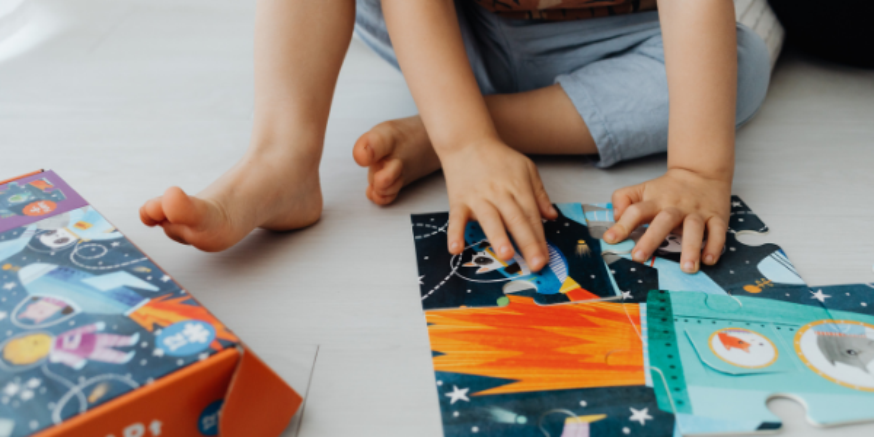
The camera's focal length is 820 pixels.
Please tell me the depth of the puzzle piece at (711,277) as seen from the camera.
Answer: Somewhere near 0.633 m.
What depth does the camera see point (64,235) at?
Answer: Looks like 0.558 m.
How far is it from point (40,200) over to the puzzle piece at (711,277)?
Answer: 0.501 m
From the camera, how far is point (711,77)?
Answer: 0.695 m, roughly.
At what distance from the camera does point (40,200) appear?
Answer: It's 0.591 m away.
Estimate the distance between the camera and point (497,219).
Answer: Somewhere near 0.656 m.
Compute the norm of the vector from point (64,235) to point (497,219).
Answer: It comes to 0.316 m.
